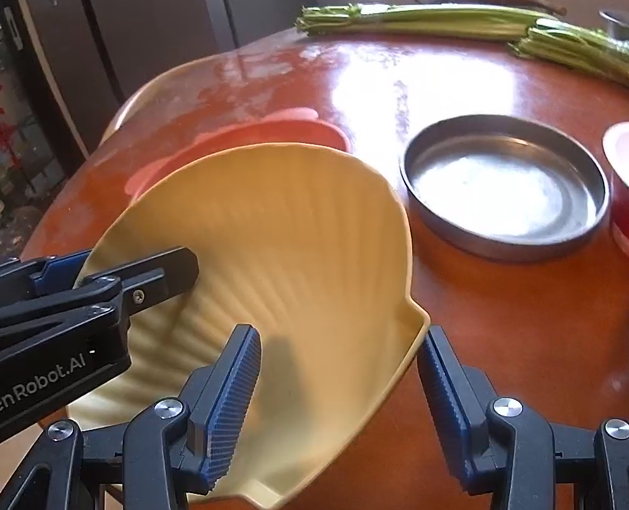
<question>which of the point at (547, 273) and the round steel pan located at (505, 188) does the camera see from farther away</question>
<answer>round steel pan located at (505, 188)</answer>
<question>How far does the camera sit from the point at (109, 258) in inches? A rough figure will do.</question>
<answer>6</answer>
<question>Of the point at (513, 383) and the point at (594, 92), which lies nearer to the camera?</question>
<answer>point at (513, 383)</answer>
<question>How far does the point at (66, 143) sit from the round steel pan located at (505, 188) in inches? A rough figure will do.</question>
<answer>71</answer>
<question>please estimate depth for the point at (25, 235)
Answer in inches. A rough figure will do.</question>
<answer>45</answer>
<question>Distance, the point at (547, 273) to the point at (594, 92) in inches? A rough figure will do.</question>
<answer>11</answer>
